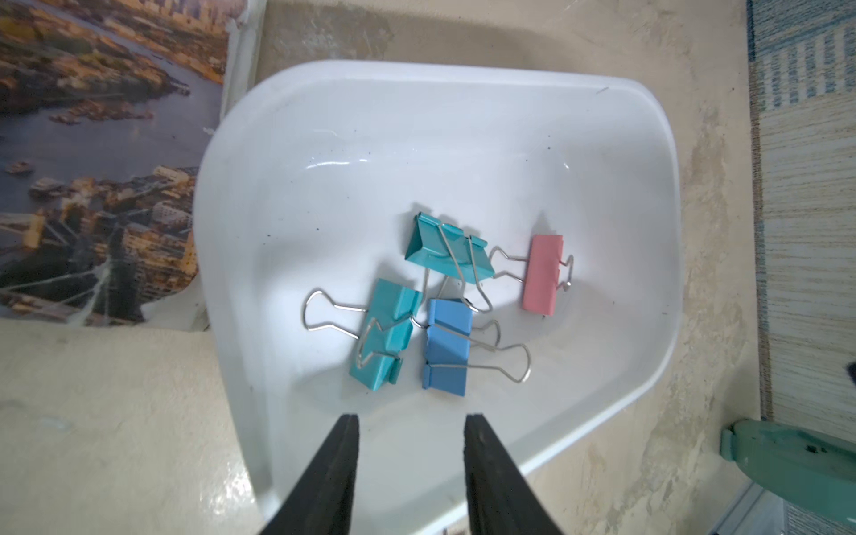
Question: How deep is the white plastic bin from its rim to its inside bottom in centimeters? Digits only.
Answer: 6.2

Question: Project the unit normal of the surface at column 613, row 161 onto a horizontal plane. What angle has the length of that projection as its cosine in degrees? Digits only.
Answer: 4

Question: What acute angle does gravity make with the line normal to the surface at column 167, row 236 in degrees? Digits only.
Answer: 3

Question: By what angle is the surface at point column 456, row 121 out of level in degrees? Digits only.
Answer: 84

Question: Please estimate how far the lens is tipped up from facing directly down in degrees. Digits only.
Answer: 29

